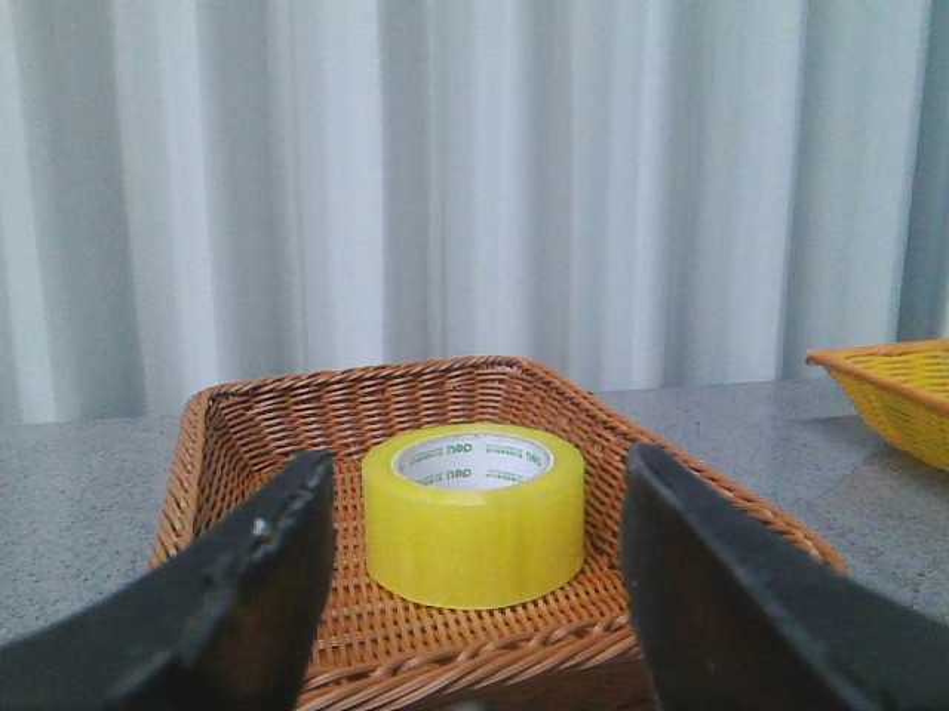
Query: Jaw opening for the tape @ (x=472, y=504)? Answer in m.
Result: 0.104 m
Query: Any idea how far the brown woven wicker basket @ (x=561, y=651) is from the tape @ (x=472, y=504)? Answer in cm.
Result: 11.0 cm
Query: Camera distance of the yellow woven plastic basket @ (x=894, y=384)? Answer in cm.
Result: 48.9 cm
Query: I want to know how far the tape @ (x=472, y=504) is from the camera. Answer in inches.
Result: 12.6 in
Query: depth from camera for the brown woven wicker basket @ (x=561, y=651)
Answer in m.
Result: 0.215 m
